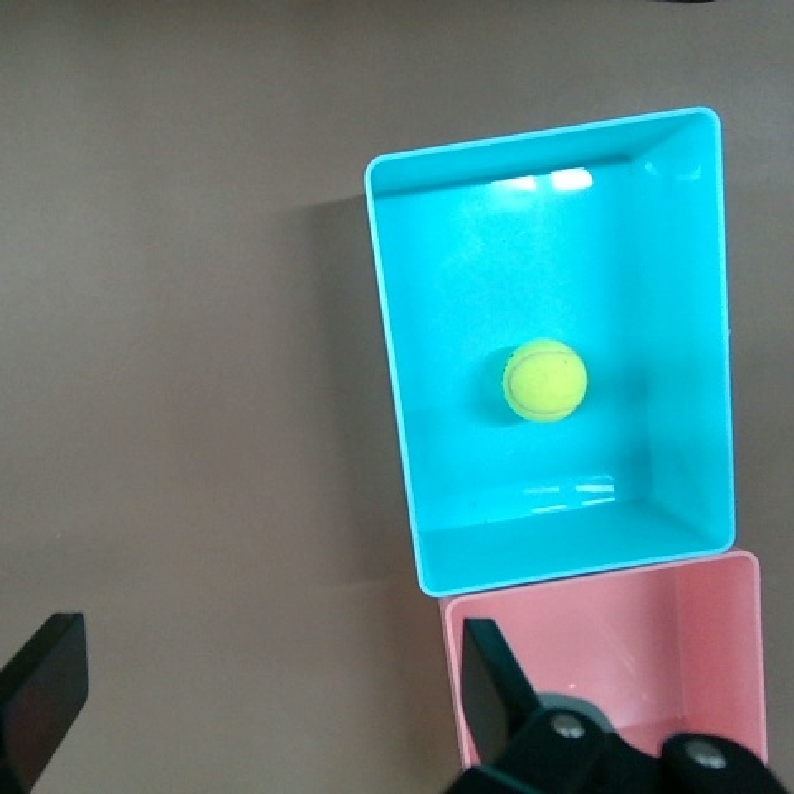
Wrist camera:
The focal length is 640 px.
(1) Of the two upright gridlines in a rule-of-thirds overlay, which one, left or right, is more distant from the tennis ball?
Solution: left
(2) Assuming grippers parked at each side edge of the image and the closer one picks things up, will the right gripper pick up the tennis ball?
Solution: yes
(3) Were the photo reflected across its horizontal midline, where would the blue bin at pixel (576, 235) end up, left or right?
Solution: right
